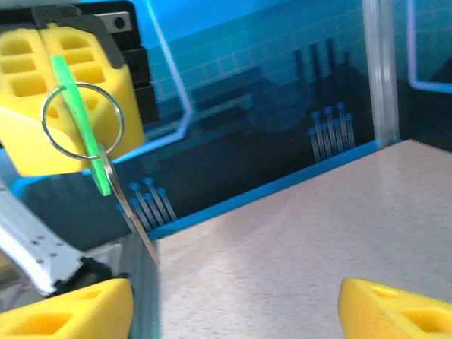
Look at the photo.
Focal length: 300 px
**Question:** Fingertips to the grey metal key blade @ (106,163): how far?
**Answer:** about 6.1 cm

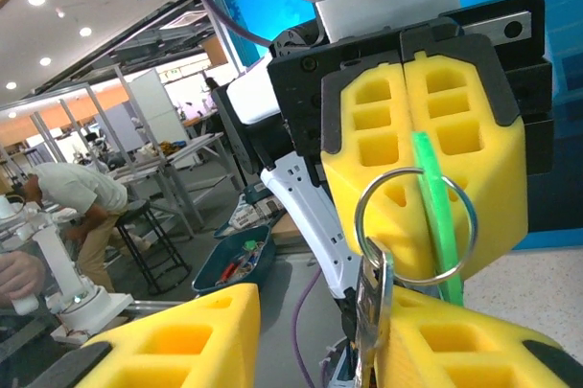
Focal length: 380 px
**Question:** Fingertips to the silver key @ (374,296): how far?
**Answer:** about 2.0 cm

